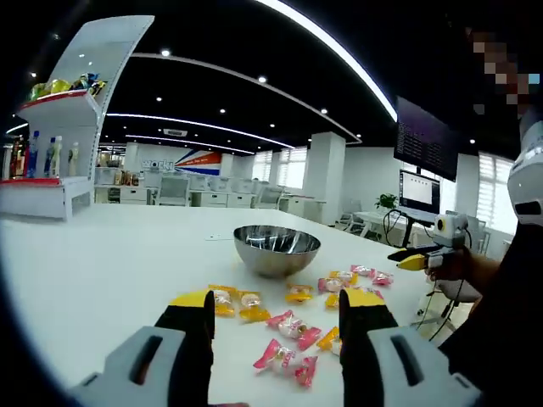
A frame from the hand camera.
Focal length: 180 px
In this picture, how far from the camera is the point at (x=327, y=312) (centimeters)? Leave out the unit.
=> 26.8
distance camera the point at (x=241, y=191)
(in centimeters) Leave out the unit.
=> 277.2
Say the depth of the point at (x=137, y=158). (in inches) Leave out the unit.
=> 219.4
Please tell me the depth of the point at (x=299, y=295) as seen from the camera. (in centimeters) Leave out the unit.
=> 29.2
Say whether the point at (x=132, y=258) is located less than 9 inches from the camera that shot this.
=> nope
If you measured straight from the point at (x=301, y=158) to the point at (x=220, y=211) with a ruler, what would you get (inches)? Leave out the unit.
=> 203.7
